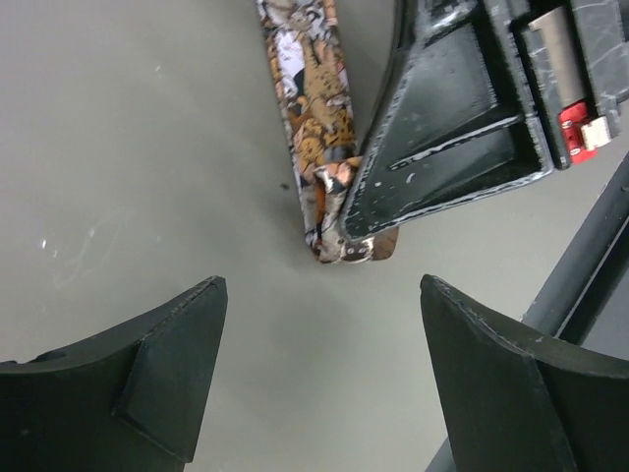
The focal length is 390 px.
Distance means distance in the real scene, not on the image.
A straight line from pixel <444, 285> to pixel <316, 134> would be 10.0 cm long.
A straight line from pixel <197, 319> to pixel <84, 29> would be 16.3 cm long.
A straight line from pixel <263, 326> to pixel <115, 352> would be 12.0 cm long.
Out of pixel <361, 60> and pixel <444, 285>, closest to the camera is pixel <444, 285>.
Pixel <115, 352> is at a depth of 7.7 cm.
Weighing pixel <263, 326> against pixel <197, 319> for camera distance, the nearer is pixel <197, 319>.
